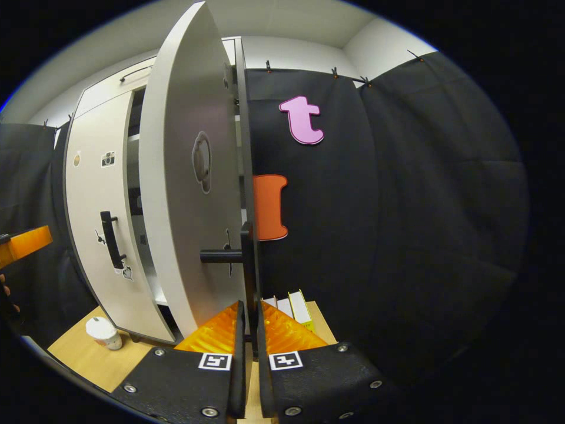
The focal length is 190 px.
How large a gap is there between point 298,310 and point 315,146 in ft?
1.542

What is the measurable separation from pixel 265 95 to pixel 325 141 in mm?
242

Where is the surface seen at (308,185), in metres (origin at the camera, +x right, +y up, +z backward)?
(0.073, 0.084, -0.518)

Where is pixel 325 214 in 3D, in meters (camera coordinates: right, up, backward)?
(0.125, -0.006, -0.534)

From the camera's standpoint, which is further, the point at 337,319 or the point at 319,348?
the point at 337,319

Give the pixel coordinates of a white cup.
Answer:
[103,333]

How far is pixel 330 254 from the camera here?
0.547 m

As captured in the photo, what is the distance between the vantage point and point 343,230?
0.548 meters

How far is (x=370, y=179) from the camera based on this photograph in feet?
1.833

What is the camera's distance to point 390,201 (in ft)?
1.826

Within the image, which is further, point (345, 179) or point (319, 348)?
point (345, 179)

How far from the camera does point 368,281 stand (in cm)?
57.9

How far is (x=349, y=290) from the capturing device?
569 mm

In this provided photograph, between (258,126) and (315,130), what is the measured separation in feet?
0.565

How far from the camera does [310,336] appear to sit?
7.9 cm

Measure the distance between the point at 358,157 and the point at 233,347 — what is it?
611mm

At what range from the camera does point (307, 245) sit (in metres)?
0.532

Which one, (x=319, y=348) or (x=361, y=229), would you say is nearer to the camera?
(x=319, y=348)

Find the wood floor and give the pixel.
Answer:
[87,359]
